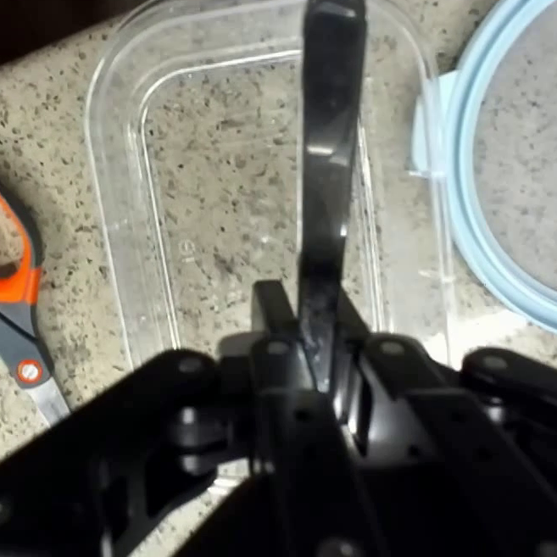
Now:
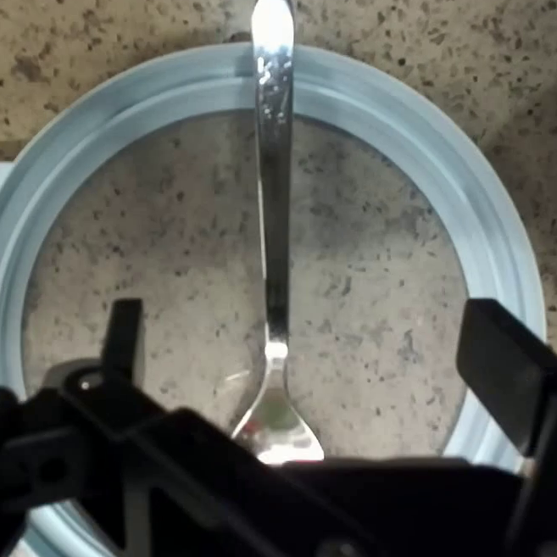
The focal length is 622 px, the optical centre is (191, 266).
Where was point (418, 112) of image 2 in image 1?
out of view
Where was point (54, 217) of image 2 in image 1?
[489, 91]
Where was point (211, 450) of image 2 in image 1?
on the gripper
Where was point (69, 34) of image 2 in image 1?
out of view
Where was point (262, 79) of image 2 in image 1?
out of view
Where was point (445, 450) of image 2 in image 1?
out of view
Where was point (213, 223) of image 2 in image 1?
out of view
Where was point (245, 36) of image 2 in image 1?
out of view
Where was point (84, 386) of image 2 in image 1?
on the gripper
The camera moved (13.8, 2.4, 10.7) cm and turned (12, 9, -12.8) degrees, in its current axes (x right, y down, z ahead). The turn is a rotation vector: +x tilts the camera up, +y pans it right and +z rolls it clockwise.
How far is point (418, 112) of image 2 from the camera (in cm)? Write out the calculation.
Same point in image 1: out of view, so can't triangulate
Estimated depth ≈ 20.2 cm
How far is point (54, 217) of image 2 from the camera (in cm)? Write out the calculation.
Same point in image 1: (489, 91)
Lens distortion: small
With the camera's turn undone = (489, 91) rotated by (-12, -9, 12.8) degrees = (386, 284)
Parallax in x = 386 − 54 = 332 px
Pixels from centre = 386 − 191 = 195 px
Depth = (focal length × move right − pixels from centre × move ahead) ÷ parallax = (622 × 13.8 − 195 × 10.7) ÷ 332 = (8583.6 − 2086.5) ÷ 332 = 6497.1 ÷ 332 = 19.6 cm
